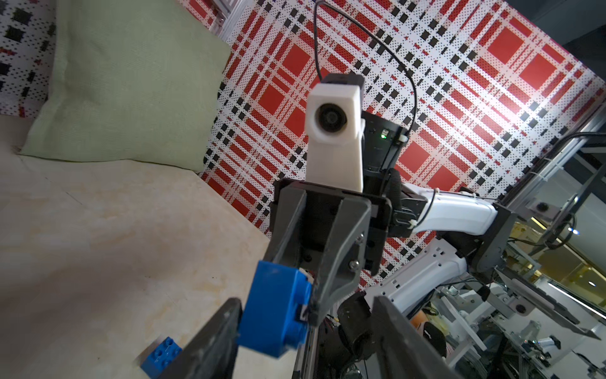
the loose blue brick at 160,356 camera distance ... 9.9 in
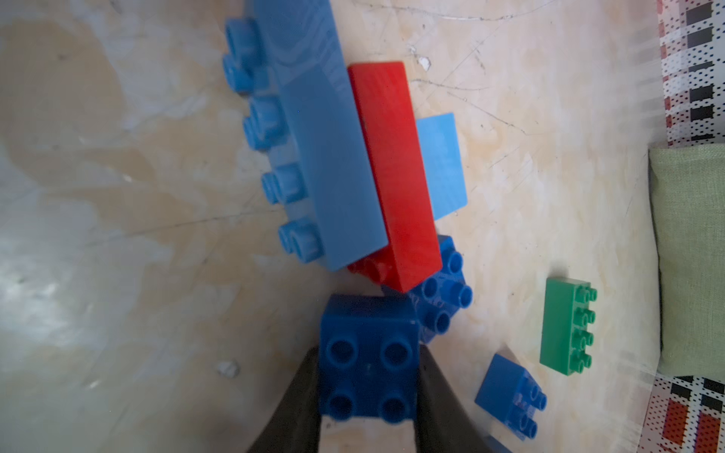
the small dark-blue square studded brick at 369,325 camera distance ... 3.1 in
